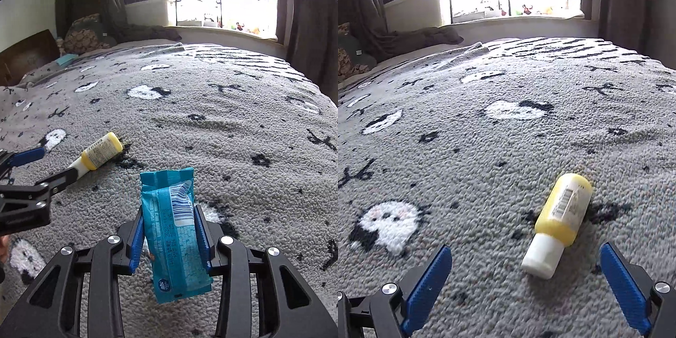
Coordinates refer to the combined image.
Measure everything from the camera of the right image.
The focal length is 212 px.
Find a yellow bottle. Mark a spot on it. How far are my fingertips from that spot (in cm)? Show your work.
Where the fingertips would meet: pixel (527, 243), depth ≈ 13.1 cm
Yellow bottle: pixel (561, 218), depth ≈ 14.3 cm
Ahead = object depth − fingertip depth = 14.3 − 13.1 = 1.2 cm
Right of the fingertips ≈ 2.3 cm
Down from the fingertips ≈ -1.5 cm
Distance = √(ahead² + right² + down²) = √(1.2² + 2.3² + (-1.5)²) = 3.0 cm
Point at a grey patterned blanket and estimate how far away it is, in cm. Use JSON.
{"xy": [458, 159], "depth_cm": 22.6}
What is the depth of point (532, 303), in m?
0.127
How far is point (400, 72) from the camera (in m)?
0.584
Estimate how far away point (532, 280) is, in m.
0.139
